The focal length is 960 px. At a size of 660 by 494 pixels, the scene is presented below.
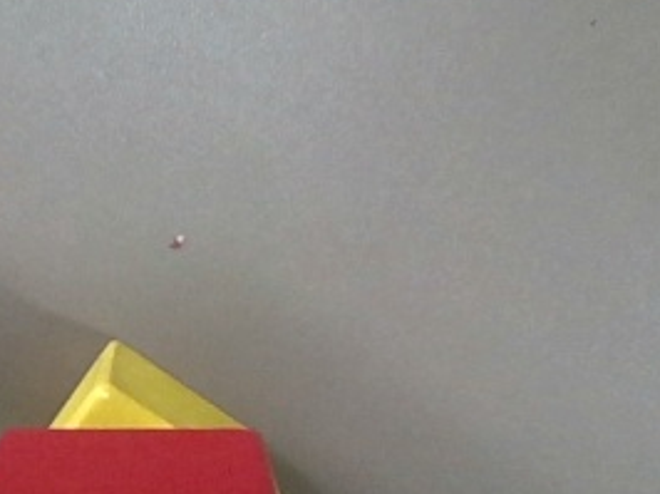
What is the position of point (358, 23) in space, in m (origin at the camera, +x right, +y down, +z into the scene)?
(0.006, -0.057, 0.248)

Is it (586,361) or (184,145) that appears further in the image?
(586,361)

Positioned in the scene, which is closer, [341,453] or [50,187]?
[50,187]

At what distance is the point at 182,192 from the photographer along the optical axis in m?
0.24

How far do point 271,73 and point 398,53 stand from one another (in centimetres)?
3.3

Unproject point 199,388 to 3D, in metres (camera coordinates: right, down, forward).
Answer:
(-0.035, 0.037, 0.251)

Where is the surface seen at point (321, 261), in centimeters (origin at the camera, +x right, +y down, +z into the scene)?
(-0.3, 0.4, 25.3)

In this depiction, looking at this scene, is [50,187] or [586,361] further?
[586,361]

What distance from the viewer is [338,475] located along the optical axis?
0.26m

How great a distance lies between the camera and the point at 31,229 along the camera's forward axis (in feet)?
0.78

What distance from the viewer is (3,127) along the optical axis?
23.5 centimetres

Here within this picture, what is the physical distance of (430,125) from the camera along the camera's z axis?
254 mm

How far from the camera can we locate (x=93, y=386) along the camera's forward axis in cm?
22.0

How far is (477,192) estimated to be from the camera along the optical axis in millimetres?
258

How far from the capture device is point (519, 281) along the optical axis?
0.861 feet

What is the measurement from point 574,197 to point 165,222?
107mm

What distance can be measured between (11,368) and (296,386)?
75 millimetres

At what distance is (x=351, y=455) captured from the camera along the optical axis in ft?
0.85

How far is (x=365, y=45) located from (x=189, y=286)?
0.08 metres

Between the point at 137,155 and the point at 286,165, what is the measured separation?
0.04 metres

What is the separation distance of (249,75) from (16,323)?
88 mm
